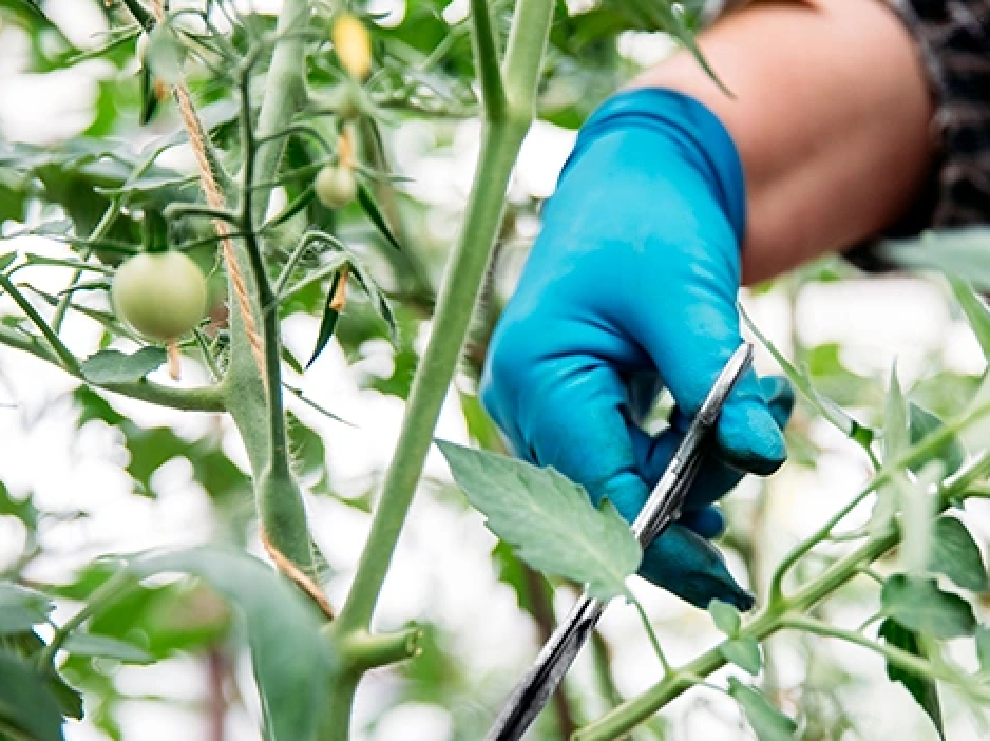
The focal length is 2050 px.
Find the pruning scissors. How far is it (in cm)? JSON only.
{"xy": [592, 609], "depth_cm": 61.2}
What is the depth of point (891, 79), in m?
1.137
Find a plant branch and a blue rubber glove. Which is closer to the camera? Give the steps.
Plant branch: pixel (830, 577), depth ~ 58.5 cm
Blue rubber glove: pixel (638, 326), depth ~ 79.1 cm
Comparison: 58.5 < 79.1
Closer: plant branch
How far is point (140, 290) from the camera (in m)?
0.531
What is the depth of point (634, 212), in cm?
83.0
